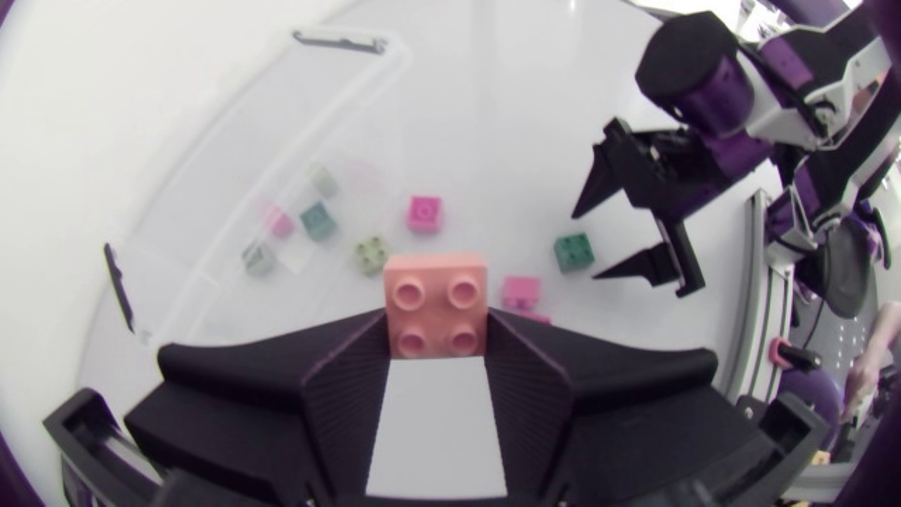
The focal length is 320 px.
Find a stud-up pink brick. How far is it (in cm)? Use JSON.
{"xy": [437, 304], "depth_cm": 9.0}
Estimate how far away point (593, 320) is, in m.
0.27
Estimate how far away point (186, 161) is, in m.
0.45
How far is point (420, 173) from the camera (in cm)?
36.3
